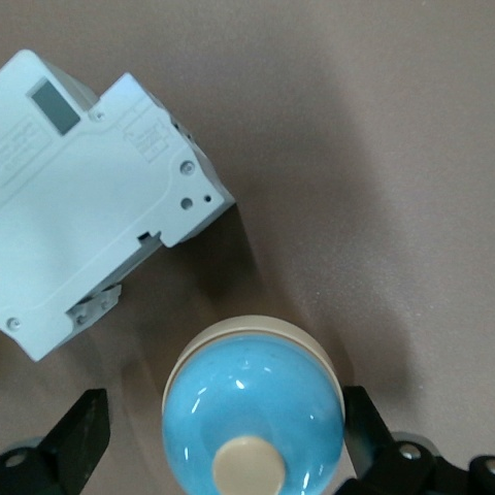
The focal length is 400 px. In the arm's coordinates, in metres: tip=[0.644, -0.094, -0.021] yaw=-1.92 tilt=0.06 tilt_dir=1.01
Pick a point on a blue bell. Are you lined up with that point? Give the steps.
Blue bell: pixel (252, 415)
Spot straight below the gripper: (225, 394)
Error right in the picture ≈ 0.013 m
Error up in the picture ≈ 0.019 m (measured parallel to the ground, though from here the point appears below the landing spot)
Picture right, in the arm's axes = (cos(yaw), sin(yaw)) = (cos(-1.92), sin(-1.92)) = (-0.342, -0.940)
Picture up, in the arm's axes = (-sin(yaw), cos(yaw)) = (0.940, -0.342)
Move = error right * picture right + error up * picture up = 0.013 * (-0.342, -0.940) + 0.019 * (0.940, -0.342) = (0.013, -0.019) m
Target = tip + move = (0.644, -0.094) + (0.013, -0.019) = (0.657, -0.113) m
Distance to move = sqrt(0.013^2 + (-0.019)^2) = 0.023 m
Lined up (within 0.02 m)? 0.023 >= 0.02, so no
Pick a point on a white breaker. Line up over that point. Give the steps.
White breaker: pixel (64, 197)
Spot straight below the gripper: (225, 394)
Error right in the picture ≈ -0.037 m
Error up in the picture ≈ 0.079 m
Picture right, in the arm's axes = (cos(yaw), sin(yaw)) = (cos(-1.92), sin(-1.92)) = (-0.342, -0.940)
Picture up, in the arm's axes = (-sin(yaw), cos(yaw)) = (0.940, -0.342)
Move = error right * picture right + error up * picture up = -0.037 * (-0.342, -0.940) + 0.079 * (0.940, -0.342) = (0.087, 0.008) m
Target = tip + move = (0.644, -0.094) + (0.087, 0.008) = (0.731, -0.086) m
Distance to move = sqrt(0.087^2 + 0.008^2) = 0.087 m
Lined up before moving (within 0.02 m)? 0.087 >= 0.02, so no
